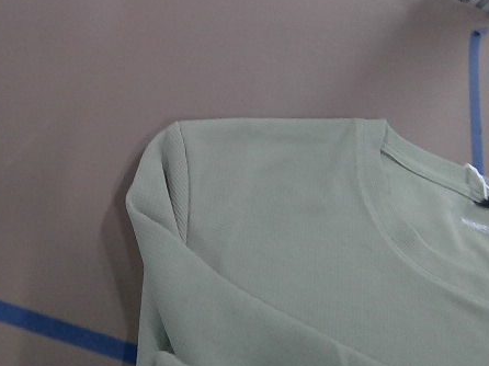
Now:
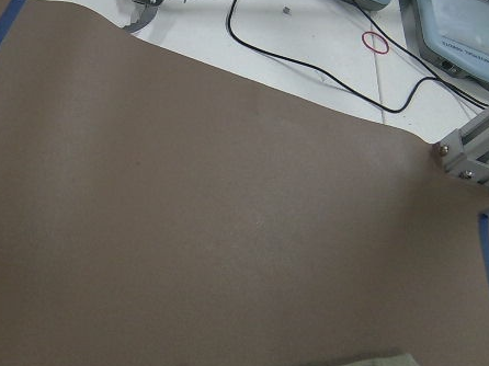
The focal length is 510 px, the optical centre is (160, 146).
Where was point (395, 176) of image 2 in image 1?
out of view
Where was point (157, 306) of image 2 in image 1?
[183, 63]
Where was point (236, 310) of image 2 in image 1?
[245, 74]
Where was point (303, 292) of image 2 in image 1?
[302, 69]
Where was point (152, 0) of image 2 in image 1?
out of view
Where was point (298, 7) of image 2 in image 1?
out of view
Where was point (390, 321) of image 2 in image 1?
[373, 97]
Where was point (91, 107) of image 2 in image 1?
out of view
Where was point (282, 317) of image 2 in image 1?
[282, 83]
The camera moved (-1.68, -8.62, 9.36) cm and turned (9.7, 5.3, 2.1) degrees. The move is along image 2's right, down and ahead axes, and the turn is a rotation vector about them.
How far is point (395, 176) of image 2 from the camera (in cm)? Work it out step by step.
Same point in image 1: out of view, so can't triangulate
Depth by eye ≈ 40.4 cm
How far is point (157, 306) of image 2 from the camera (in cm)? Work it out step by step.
Same point in image 1: (183, 63)
Lens distortion: small
Without the rotation = (183, 63) rotated by (-9.7, -5.3, -2.1) degrees = (134, 150)
Disparity in y = 150 - 306 = -156 px
Pixels from centre = 150 - 146 = 4 px
Depth = (focal length × move down - pixels from centre × move ahead) / disparity = (510 × (-8.62) - 4 × 9.36) / (-156) = (-4396.2 - 37.44) / (-156) = -4433.64 / (-156) = 28.4 cm
